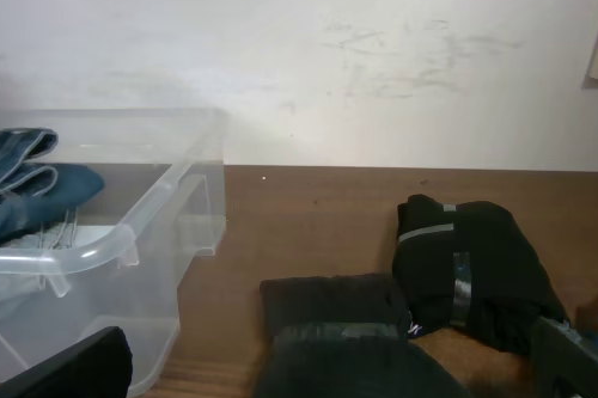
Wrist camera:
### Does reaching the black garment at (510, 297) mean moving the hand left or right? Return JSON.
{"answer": "right"}

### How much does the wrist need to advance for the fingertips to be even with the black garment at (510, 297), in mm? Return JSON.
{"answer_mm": 167}

